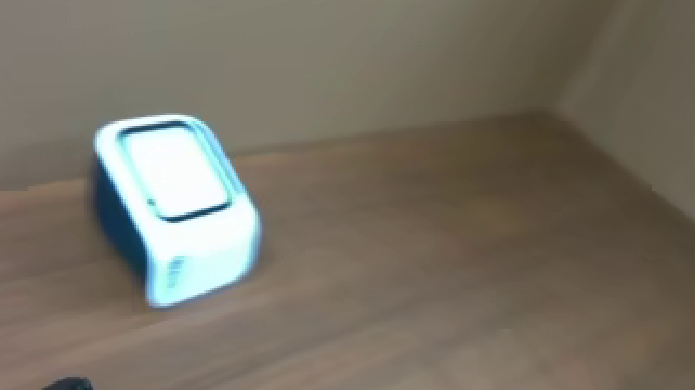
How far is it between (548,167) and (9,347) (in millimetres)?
660

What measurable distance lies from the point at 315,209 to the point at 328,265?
73 millimetres

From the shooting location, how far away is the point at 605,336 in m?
0.668

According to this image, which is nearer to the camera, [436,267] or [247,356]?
[247,356]

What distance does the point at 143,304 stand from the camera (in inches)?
21.02

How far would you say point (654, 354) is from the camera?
2.203 ft

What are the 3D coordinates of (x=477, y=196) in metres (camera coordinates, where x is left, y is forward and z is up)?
(-0.151, 0.799, -0.001)

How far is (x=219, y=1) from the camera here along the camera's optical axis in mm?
580

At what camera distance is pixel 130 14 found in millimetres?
543

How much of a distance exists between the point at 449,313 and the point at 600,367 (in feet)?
0.501

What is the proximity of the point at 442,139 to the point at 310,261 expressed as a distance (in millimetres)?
316

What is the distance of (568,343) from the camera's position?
2.116 ft

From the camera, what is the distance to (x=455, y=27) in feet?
2.567

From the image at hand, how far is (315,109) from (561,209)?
12.89 inches

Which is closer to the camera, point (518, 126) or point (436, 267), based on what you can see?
point (436, 267)

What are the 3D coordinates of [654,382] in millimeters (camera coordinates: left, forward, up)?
(-291, 639, -178)

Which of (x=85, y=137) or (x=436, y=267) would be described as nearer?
(x=85, y=137)

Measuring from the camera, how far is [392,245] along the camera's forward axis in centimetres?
67.7

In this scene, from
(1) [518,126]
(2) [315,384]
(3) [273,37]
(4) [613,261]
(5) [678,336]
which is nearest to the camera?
(2) [315,384]

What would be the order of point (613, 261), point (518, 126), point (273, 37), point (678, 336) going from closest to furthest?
point (273, 37) → point (678, 336) → point (613, 261) → point (518, 126)

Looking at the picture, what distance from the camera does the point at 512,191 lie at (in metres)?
0.830

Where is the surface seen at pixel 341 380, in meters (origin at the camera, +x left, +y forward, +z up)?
(0.003, 0.533, -0.137)

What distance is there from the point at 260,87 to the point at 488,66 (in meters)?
0.337
